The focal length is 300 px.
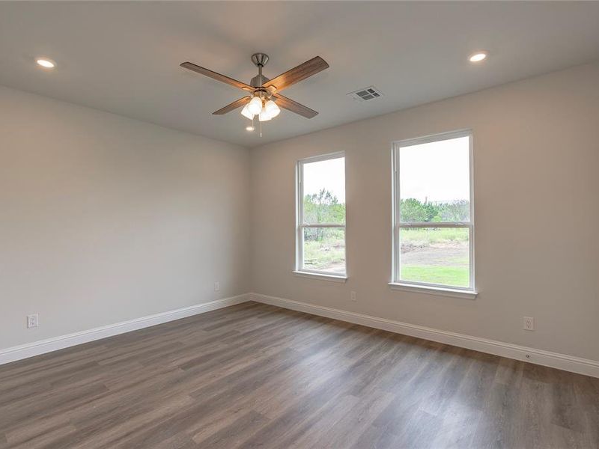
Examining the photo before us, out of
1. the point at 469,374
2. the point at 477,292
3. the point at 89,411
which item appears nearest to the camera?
the point at 89,411

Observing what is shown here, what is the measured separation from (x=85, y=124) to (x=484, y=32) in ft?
13.5

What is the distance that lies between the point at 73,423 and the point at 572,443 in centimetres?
323

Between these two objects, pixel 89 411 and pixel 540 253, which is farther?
pixel 540 253

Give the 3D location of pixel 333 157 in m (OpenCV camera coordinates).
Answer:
(0.51, -1.01, 4.62)

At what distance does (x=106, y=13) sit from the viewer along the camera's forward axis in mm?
2007

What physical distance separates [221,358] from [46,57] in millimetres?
3138

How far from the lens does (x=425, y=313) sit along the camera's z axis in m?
3.65

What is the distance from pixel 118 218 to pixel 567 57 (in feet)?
16.1

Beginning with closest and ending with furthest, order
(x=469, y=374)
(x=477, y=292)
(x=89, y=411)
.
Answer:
1. (x=89, y=411)
2. (x=469, y=374)
3. (x=477, y=292)

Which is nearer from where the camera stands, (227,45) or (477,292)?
(227,45)

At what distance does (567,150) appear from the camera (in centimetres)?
289

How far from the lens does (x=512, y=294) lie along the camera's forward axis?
3.14 metres

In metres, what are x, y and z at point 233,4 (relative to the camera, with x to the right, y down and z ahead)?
(-0.43, -1.42, 1.95)

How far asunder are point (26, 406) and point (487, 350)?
4.13 meters

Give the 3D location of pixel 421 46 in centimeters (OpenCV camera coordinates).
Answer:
(97, -143, 248)

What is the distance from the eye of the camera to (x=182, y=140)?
14.8 ft

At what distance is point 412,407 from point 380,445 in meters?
0.52

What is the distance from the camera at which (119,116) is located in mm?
3820

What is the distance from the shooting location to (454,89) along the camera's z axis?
3.27 m

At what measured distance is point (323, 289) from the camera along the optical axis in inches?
180

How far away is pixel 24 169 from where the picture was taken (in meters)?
3.07

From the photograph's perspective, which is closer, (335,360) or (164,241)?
(335,360)
